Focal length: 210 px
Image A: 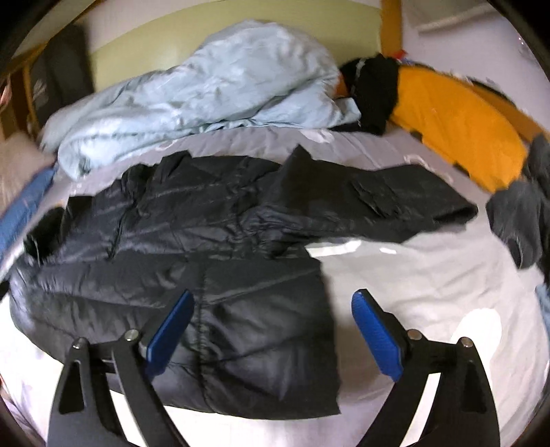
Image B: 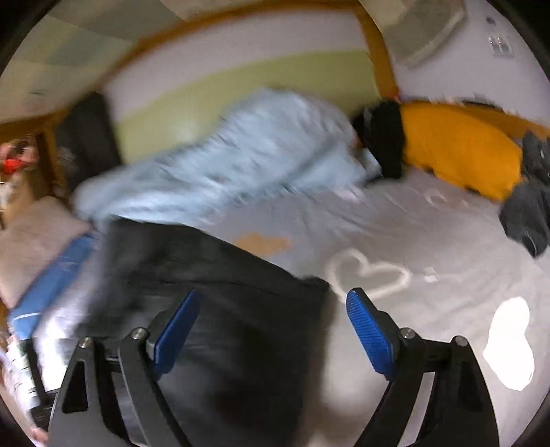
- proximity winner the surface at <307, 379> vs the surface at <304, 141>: surface at <307, 379>
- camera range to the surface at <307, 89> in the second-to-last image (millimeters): 469
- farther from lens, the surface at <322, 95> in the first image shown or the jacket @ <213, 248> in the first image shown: surface at <322, 95> in the first image shown
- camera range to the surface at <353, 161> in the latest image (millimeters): 576
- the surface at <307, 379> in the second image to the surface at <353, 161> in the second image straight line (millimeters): 574
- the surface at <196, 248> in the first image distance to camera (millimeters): 236
